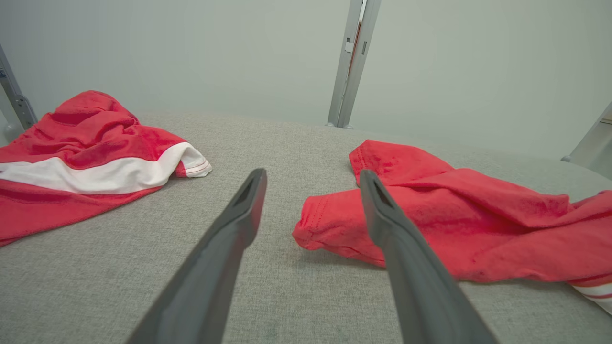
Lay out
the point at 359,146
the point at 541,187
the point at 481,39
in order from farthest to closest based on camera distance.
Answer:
1. the point at 481,39
2. the point at 541,187
3. the point at 359,146

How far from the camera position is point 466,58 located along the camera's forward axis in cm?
68.1

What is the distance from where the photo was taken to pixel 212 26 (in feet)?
2.044

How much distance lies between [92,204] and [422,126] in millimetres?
858

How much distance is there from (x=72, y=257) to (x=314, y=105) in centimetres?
66.6

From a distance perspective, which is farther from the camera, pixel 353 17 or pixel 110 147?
pixel 353 17

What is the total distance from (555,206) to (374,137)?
26.2 cm

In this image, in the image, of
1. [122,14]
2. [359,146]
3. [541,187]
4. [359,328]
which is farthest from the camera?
[122,14]

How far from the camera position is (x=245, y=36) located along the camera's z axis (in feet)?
2.098

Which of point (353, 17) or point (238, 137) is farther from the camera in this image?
point (353, 17)

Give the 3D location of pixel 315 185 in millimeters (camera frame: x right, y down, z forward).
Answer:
(12, 25, 280)

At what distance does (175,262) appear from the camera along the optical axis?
0.609 feet

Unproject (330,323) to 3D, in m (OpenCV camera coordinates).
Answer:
(0.018, 0.114, 0.166)

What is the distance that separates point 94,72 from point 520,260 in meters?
1.009

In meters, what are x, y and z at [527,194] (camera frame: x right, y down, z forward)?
(0.224, 0.030, 0.228)

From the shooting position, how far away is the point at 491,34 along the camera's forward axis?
0.646 meters

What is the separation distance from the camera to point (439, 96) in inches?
29.23

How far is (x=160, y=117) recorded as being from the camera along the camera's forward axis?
0.397m

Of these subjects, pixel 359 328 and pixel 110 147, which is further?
pixel 110 147

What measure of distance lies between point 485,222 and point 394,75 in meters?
0.589

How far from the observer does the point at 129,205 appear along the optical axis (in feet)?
0.736

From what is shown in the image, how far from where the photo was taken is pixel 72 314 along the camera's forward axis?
148 mm

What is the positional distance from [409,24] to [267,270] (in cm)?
71.8
